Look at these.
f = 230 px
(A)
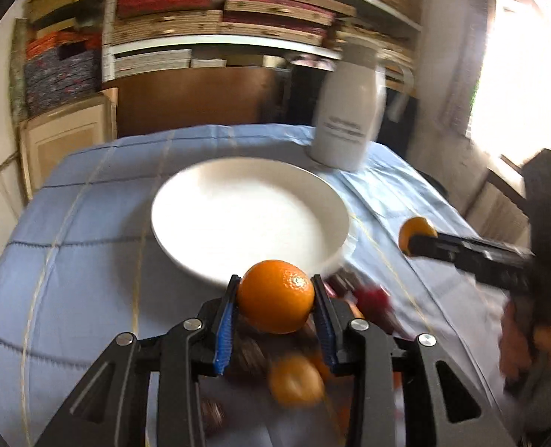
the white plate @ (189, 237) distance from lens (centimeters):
26
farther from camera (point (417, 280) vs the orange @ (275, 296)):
point (417, 280)
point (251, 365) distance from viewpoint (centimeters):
16
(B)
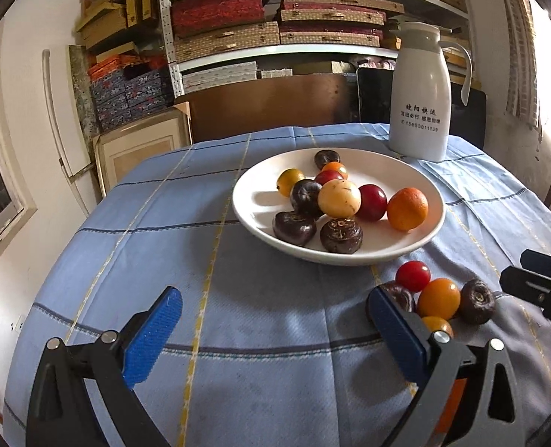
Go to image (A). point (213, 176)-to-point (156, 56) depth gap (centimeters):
43
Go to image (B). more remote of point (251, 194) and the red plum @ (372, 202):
point (251, 194)
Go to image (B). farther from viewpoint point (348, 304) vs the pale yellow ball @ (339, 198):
pale yellow ball @ (339, 198)
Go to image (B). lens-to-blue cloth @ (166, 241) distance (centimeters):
27
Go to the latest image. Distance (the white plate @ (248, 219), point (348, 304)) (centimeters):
13
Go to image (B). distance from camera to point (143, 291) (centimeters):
20
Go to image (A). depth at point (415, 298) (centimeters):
24
